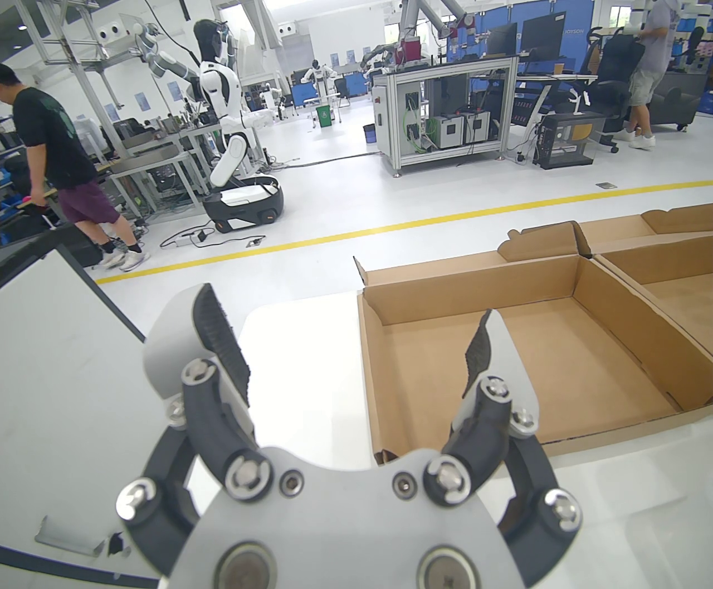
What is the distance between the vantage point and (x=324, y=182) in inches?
121.25

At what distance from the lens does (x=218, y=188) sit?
2443 millimetres

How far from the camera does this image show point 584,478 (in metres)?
0.221

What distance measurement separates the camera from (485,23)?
103.51 inches

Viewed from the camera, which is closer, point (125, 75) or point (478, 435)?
point (478, 435)

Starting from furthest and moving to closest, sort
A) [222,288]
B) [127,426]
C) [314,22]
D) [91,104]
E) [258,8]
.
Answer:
1. [314,22]
2. [258,8]
3. [91,104]
4. [222,288]
5. [127,426]

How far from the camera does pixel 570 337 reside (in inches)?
13.02

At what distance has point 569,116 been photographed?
2206mm

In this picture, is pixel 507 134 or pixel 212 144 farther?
pixel 212 144

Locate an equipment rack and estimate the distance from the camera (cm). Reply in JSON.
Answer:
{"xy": [445, 110], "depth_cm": 279.7}

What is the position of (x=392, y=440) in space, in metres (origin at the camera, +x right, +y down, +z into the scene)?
(0.040, 0.127, 0.235)

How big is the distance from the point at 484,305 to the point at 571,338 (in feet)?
0.368

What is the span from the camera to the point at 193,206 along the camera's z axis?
327.2 cm

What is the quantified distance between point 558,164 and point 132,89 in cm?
536.3

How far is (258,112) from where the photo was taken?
208.1 centimetres

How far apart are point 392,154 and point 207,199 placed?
187.2cm

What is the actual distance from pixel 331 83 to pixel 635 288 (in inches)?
278.00

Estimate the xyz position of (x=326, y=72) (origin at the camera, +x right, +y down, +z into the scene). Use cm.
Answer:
(-45.7, -472.2, 539.1)
